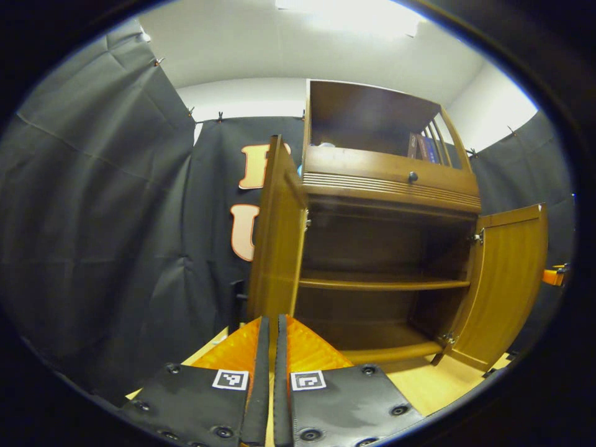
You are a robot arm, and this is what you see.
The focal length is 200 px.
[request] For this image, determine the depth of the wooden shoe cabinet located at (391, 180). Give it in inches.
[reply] 18.4 in
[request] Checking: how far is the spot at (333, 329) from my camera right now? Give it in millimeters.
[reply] 667 mm
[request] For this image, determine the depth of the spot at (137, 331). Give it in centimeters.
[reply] 52.5 cm
